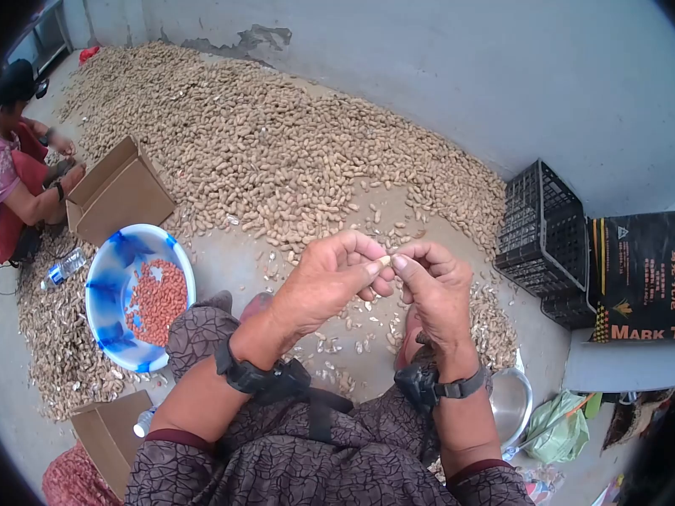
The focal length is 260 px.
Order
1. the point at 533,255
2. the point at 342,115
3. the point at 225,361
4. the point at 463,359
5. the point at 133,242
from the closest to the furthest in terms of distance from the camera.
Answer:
the point at 225,361 < the point at 463,359 < the point at 133,242 < the point at 533,255 < the point at 342,115

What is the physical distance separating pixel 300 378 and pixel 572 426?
1.064 meters

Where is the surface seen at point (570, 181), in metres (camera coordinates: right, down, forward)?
(0.906, -0.285, 0.675)

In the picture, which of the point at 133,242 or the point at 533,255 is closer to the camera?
the point at 133,242

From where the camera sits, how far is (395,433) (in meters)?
0.328

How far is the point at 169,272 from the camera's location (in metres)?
0.609

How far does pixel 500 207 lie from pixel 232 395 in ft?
3.480

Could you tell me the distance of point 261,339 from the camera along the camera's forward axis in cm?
20.1

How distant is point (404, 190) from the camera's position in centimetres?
84.3

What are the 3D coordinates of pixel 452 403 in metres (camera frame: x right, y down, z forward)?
(0.131, 0.175, 0.241)

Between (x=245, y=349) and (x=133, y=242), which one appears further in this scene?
(x=133, y=242)

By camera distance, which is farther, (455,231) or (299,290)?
(455,231)

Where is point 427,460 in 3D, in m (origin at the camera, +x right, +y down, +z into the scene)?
(0.138, 0.329, 0.294)

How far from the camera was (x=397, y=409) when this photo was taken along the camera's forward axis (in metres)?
0.362

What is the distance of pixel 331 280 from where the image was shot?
0.214m

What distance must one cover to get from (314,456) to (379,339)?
49.6 centimetres

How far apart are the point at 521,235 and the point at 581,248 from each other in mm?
302

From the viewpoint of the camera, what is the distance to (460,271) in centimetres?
23.4

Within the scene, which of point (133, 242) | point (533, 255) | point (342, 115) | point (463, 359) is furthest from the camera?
point (342, 115)

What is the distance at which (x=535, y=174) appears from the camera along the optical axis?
723 mm

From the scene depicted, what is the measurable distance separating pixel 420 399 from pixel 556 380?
1.015 metres

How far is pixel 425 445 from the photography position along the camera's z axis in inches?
11.35

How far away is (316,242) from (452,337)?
6.29 inches
